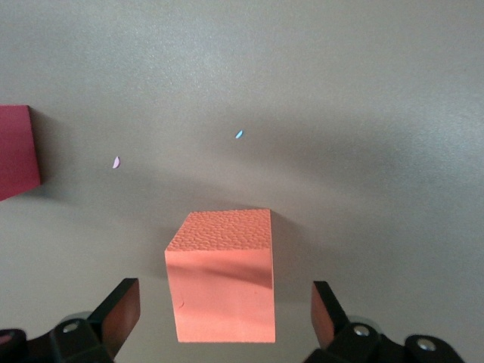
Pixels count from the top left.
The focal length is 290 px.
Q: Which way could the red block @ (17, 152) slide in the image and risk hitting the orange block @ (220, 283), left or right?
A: Right
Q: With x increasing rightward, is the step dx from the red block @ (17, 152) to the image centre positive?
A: Yes
